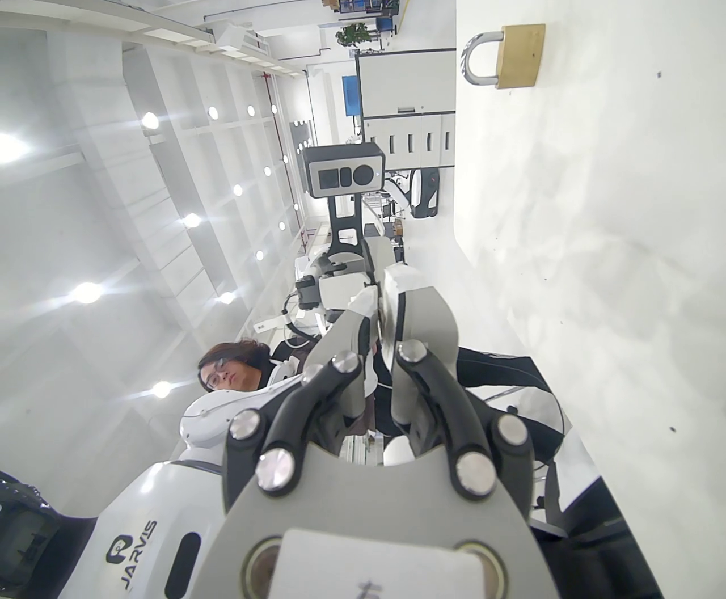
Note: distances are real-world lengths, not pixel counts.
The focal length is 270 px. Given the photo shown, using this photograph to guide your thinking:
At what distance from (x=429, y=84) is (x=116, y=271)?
386.0 centimetres

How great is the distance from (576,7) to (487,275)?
28.0cm

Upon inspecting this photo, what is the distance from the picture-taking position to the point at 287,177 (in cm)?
624.5

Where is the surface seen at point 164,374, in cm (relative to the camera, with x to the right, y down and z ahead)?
(-285.7, 124.4, 371.6)

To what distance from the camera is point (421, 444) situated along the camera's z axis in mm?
81

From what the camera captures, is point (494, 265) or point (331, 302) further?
point (494, 265)

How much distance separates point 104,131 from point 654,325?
173.82 inches

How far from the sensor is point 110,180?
287.5 centimetres

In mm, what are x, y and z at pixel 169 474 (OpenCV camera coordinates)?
(-292, 280, 377)

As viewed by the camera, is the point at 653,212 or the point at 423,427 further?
the point at 653,212

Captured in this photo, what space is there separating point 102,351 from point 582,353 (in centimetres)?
426.3

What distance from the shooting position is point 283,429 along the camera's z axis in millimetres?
65

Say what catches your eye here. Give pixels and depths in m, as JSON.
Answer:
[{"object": "brass padlock", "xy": [514, 55], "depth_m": 0.205}, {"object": "key", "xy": [382, 319], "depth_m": 0.121}]

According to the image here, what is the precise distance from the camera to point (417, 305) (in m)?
0.10

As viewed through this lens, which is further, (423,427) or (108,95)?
(108,95)

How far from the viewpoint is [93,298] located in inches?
110.92

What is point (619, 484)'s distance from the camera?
15.7cm

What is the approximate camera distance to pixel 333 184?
8.96 inches
